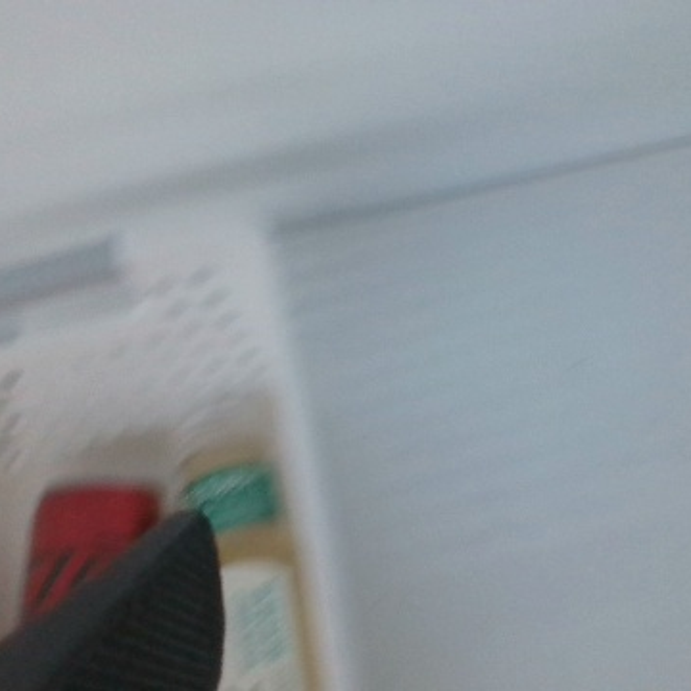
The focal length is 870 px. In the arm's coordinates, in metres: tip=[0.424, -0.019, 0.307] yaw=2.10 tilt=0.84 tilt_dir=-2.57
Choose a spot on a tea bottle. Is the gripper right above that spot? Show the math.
Tea bottle: at (254, 615)
Where the gripper would land: below the image
Gap right in the image: about -0.100 m
Gap up in the image: about 0.034 m
Image right, in the arm's axes = (cos(yaw), sin(yaw)) = (cos(2.10), sin(2.10)) = (-0.505, 0.863)
Image up, in the arm's axes = (-sin(yaw), cos(yaw)) = (-0.863, -0.505)
Move = gap right * image right + gap up * image up = -0.100 * (-0.505, 0.863) + 0.034 * (-0.863, -0.505) = (0.021, -0.103) m
Target = tip + move = (0.424, -0.019) + (0.021, -0.103) = (0.445, -0.122) m
Length of the move = sqrt(0.021^2 + (-0.103)^2) = 0.105 m
Lined up (within 0.02 m)? 0.105 >= 0.02, so no
